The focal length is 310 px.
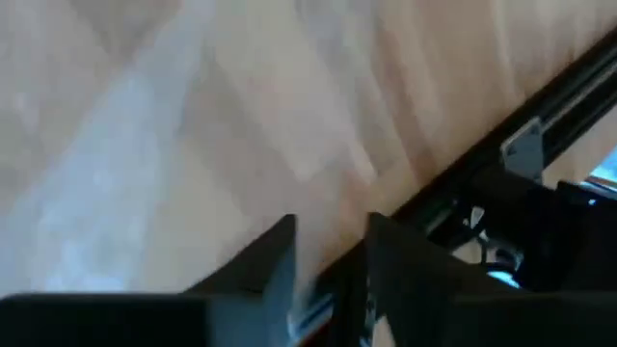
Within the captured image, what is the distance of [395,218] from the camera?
263mm

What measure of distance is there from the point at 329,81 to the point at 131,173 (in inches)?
5.17

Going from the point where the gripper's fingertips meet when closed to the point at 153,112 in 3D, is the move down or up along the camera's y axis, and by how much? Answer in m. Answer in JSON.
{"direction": "up", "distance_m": 0.052}

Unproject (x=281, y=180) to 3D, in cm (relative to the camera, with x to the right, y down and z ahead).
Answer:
(-1.8, 0.4, 21.4)

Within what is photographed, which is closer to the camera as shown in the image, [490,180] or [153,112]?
[153,112]

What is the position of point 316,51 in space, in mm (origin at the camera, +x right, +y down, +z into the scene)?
(5, -77, 195)

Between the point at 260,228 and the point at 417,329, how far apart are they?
0.158 metres

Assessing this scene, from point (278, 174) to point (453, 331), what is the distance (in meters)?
0.163

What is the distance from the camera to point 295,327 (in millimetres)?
244

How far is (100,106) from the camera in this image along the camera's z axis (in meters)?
0.158

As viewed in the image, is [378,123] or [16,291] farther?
[378,123]

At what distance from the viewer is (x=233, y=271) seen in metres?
0.064

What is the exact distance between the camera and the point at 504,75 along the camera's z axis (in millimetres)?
272

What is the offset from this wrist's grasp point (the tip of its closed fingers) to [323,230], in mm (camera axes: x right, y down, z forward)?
(1, 25, 132)

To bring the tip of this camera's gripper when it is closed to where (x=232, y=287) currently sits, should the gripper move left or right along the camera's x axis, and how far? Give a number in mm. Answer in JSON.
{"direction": "left", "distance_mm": 24}

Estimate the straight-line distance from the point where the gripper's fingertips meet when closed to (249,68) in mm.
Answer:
117

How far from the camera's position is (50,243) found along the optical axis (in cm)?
16.8

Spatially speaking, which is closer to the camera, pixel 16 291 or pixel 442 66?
pixel 16 291

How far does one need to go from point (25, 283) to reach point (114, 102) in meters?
0.110

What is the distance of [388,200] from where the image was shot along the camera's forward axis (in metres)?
0.262

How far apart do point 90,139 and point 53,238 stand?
0.059 m

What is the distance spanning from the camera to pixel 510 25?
0.255 metres

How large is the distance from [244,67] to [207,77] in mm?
22

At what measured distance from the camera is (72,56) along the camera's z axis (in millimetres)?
147

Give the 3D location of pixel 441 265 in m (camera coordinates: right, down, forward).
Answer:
(0.029, 0.020, 0.068)
